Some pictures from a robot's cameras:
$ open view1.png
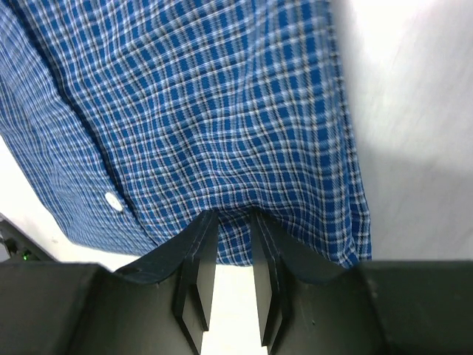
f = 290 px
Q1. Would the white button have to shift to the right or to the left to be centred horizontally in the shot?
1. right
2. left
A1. 1. right

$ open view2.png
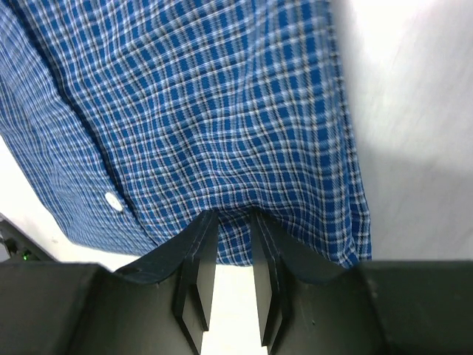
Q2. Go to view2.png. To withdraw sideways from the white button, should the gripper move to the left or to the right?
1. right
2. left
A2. 1. right

